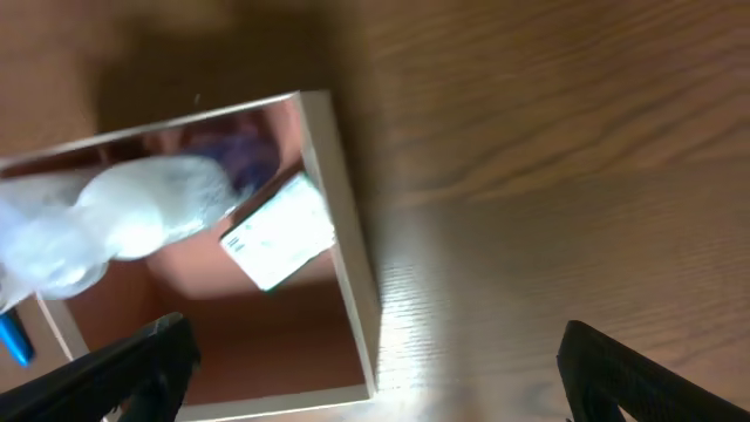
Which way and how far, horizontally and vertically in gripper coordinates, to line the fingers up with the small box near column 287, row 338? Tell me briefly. You'd move 0.074m to the left and 0.167m down.
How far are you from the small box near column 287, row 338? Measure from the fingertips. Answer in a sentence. The distance separating the small box from the fingertips is 0.256m.
